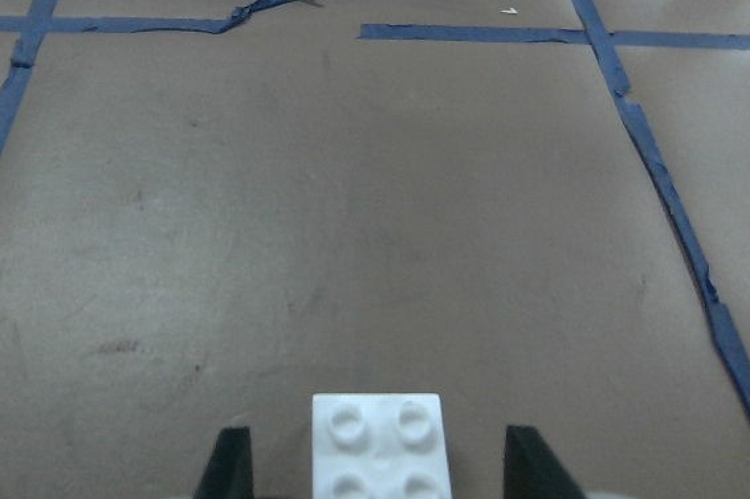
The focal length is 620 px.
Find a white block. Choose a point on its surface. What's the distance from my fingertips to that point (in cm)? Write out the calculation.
Where the fingertips would meet: pixel (376, 457), depth ≈ 16.0 cm
White block: pixel (383, 494), depth ≈ 13.7 cm
Forward = object depth - fingertip depth = 13.7 - 16.0 = -2.3 cm
Right of the fingertips ≈ 0.0 cm
Down from the fingertips ≈ 0.0 cm
Total distance = √(forward² + right² + down²) = √((-2.3)² + 0.0² + 0.0²) = 2.3 cm
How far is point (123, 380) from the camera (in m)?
0.172
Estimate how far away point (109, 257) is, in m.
0.194
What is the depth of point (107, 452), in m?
0.161
